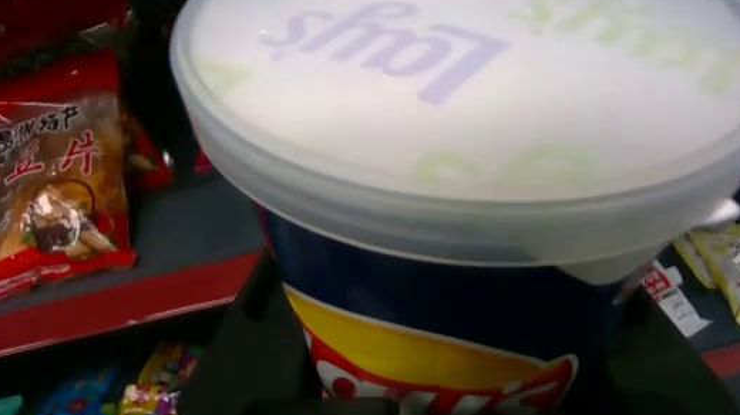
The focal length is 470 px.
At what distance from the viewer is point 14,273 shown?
47.2 cm

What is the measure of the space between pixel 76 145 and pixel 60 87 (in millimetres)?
87

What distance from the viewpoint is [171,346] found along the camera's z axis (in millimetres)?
894

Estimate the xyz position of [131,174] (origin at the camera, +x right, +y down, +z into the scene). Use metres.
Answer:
(-0.289, -0.041, 0.581)

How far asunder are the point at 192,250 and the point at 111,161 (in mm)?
149

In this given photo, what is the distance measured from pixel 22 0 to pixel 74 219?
31.1 cm

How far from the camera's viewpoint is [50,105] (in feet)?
1.711

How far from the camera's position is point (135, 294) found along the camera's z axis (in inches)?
17.53

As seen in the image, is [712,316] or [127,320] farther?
[712,316]

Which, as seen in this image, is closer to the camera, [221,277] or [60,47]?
[221,277]

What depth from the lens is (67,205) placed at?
470 millimetres

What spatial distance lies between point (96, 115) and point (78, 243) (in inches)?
5.76

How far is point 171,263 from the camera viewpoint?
0.450 metres

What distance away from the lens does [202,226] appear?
0.487m

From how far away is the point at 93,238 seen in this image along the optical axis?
18.16 inches

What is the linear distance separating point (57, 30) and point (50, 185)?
22.1 centimetres

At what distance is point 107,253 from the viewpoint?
1.512 ft

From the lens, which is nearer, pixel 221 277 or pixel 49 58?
pixel 221 277

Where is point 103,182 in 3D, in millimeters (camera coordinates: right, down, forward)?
(-273, -26, 491)

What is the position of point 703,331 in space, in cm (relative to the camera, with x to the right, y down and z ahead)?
(52.5, 19.6, 69.7)

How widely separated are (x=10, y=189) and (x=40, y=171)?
0.041 metres
